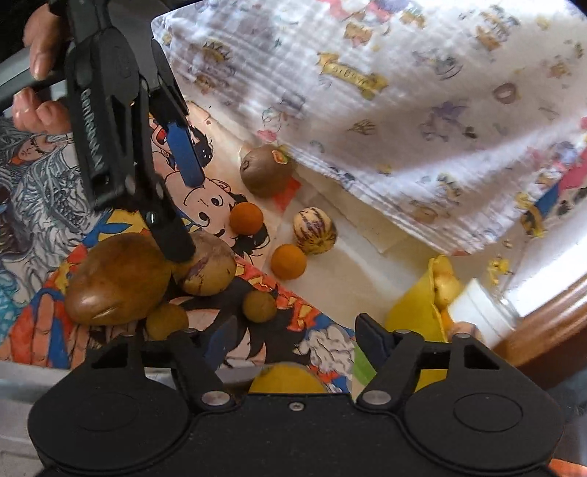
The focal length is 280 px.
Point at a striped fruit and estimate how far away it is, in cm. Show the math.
Position in the image: (314, 229)
Opposite edges: (309, 207), (320, 253)
Size in the image = √((320 - 309)² + (253 - 207)²) = 47 px
Actual size ≈ 5.1 cm
Distance = focal length × actual size / size in the image = 280 × 5.1 / 47 = 30.4 cm
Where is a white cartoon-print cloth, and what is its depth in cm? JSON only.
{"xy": [445, 113], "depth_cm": 24.0}
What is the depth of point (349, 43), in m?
0.199
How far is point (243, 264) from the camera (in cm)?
24.6
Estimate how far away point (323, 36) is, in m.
0.199
